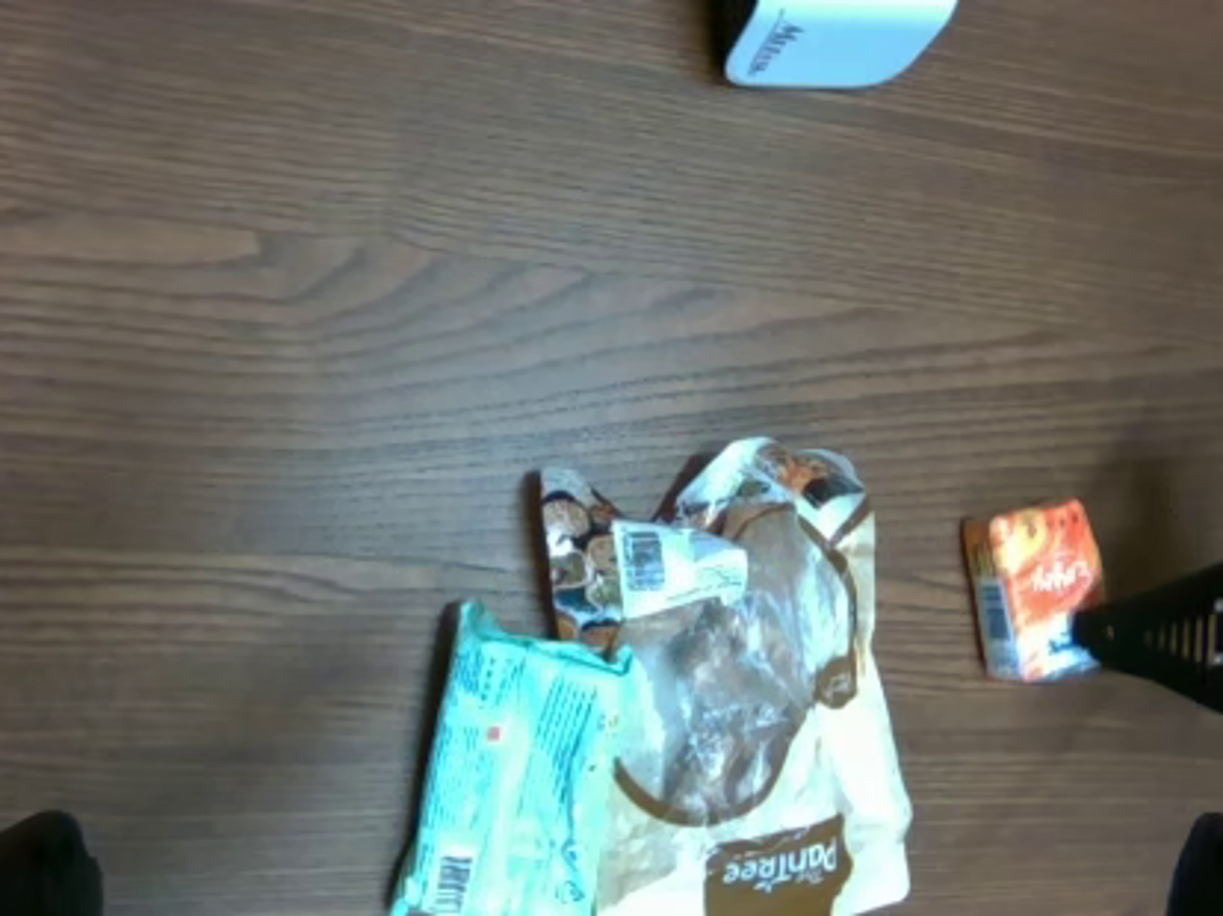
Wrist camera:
Width of the small orange box please. In mm, please.

I'd put it at 58 millimetres.

Between the soft teal-and-white Kleenex tissue packet at column 512, row 817 and the small orange box, which is further from where the shot was taken?

The small orange box is deeper.

Using depth, how far is the soft teal-and-white Kleenex tissue packet at column 512, row 817 from the small orange box at column 1032, row 551? In mm, please.

Straight line: 257 millimetres.

